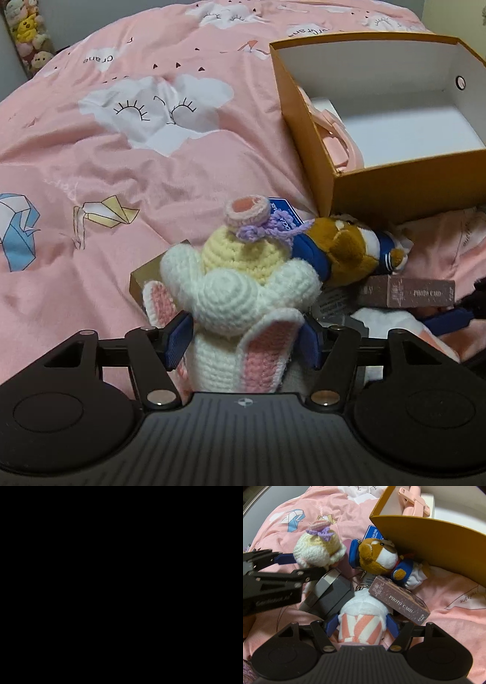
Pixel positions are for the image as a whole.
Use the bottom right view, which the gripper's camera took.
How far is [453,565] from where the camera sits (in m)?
0.130

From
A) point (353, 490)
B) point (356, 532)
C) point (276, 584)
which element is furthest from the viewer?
point (353, 490)

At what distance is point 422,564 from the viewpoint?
160mm

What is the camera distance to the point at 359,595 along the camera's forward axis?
6.04 inches

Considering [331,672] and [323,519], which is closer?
[331,672]

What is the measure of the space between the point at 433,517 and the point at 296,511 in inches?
15.64

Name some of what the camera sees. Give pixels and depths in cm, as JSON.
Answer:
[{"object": "blue tag", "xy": [373, 532], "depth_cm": 21.7}, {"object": "blue outfit", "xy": [406, 569], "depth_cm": 15.5}, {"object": "dark grey box", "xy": [334, 596], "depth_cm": 15.0}, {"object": "pink-and-white striped plush", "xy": [363, 623], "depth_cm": 11.7}, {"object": "orange-brown cardboard box", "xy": [433, 547], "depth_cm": 12.3}]

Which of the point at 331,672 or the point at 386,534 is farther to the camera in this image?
the point at 386,534

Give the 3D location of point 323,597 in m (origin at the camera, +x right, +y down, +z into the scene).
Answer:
(-0.053, 0.013, 0.150)

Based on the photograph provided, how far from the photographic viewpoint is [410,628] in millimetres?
81

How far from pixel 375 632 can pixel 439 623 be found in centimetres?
10.1

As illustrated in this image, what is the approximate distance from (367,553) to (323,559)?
0.059 metres

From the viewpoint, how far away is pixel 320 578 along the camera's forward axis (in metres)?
0.145

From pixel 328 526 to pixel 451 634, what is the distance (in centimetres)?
23.0

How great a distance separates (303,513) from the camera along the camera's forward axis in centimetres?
27.8

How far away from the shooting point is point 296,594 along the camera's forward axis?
0.311 feet

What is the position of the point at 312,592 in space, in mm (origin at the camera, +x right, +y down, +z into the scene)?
(-69, 6, 148)

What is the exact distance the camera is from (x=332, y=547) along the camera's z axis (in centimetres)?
15.0
